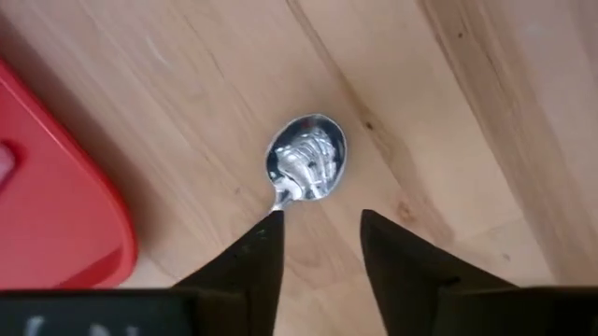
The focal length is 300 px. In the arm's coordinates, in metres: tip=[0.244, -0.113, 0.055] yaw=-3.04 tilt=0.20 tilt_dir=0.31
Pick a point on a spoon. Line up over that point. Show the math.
Spoon: pixel (306, 160)
Where the gripper would land: (343, 161)
Offset right in the picture ~ -0.020 m
Offset up in the picture ~ 0.001 m
Picture right, in the arm's axes = (cos(yaw), sin(yaw)) = (cos(-3.04), sin(-3.04)) = (-0.995, -0.101)
Picture up, in the arm's axes = (-sin(yaw), cos(yaw)) = (0.101, -0.995)
Move = offset right * picture right + offset up * picture up = -0.020 * (-0.995, -0.101) + 0.001 * (0.101, -0.995) = (0.020, 0.001) m
Target = tip + move = (0.244, -0.113) + (0.020, 0.001) = (0.264, -0.112) m
Length of the move = sqrt(0.020**2 + 0.001**2) = 0.02002 m
Lined up already (within 0.02 m)? 0.02002 >= 0.02, so no
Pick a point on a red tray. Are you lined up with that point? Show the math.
Red tray: pixel (67, 242)
Where the gripper would land: (343, 161)
Offset right in the picture ~ -0.232 m
Offset up in the picture ~ -0.093 m
Picture right, in the arm's axes = (cos(yaw), sin(yaw)) = (cos(-3.04), sin(-3.04)) = (-0.995, -0.101)
Picture up, in the arm's axes = (-sin(yaw), cos(yaw)) = (0.101, -0.995)
Move = offset right * picture right + offset up * picture up = -0.232 * (-0.995, -0.101) + (-0.093) * (0.101, -0.995) = (0.221, 0.116) m
Target = tip + move = (0.244, -0.113) + (0.221, 0.116) = (0.465, 0.003) m
Length of the move = sqrt(0.221**2 + 0.116**2) = 0.250 m
Lined up (within 0.02 m)? 0.250 >= 0.02, so no
